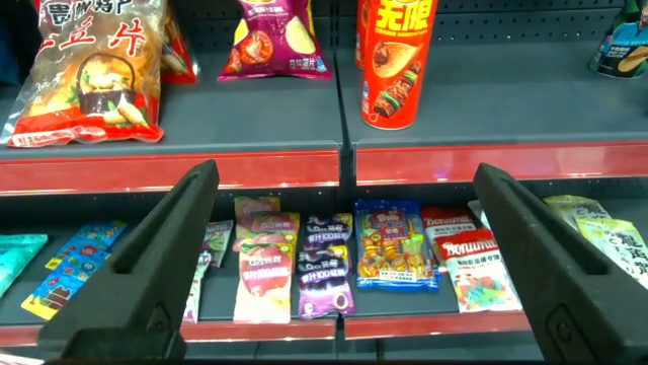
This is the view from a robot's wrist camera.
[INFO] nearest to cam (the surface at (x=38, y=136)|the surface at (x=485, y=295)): The surface at (x=38, y=136)
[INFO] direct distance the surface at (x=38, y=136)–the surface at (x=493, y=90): 56.4 centimeters
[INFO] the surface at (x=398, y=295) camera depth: 66.8 centimeters
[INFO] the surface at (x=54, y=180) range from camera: 37.4 centimeters
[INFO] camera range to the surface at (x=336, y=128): 38.6 centimeters
